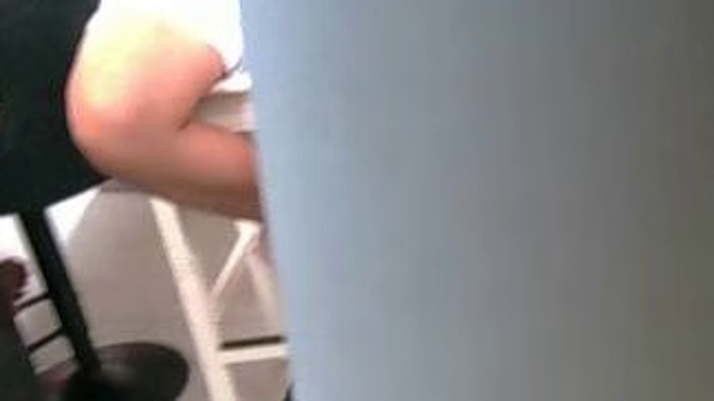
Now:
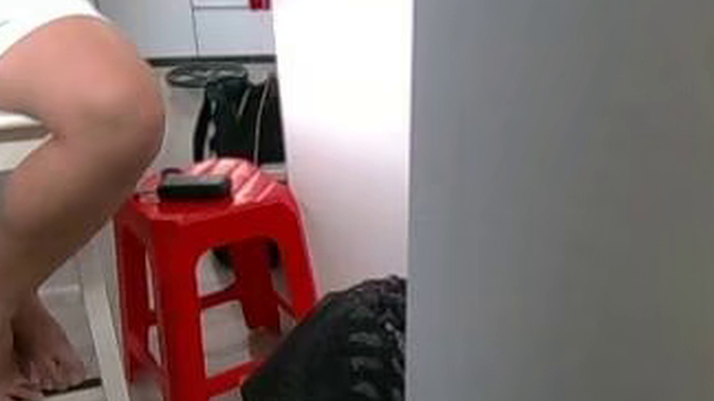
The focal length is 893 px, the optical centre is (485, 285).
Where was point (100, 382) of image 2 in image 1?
hidden
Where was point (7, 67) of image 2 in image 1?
hidden
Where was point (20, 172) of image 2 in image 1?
hidden
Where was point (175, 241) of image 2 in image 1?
hidden
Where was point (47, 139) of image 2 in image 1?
hidden
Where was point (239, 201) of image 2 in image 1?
hidden
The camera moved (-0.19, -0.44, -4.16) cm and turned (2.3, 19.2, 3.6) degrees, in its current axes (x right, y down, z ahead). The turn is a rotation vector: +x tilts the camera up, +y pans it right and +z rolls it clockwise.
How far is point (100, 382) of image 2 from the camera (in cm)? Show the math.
In image 1: hidden, so can't triangulate
Depth ≈ 113.8 cm
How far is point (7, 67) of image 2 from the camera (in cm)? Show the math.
In image 1: hidden, so can't triangulate
Depth ≈ 94.3 cm
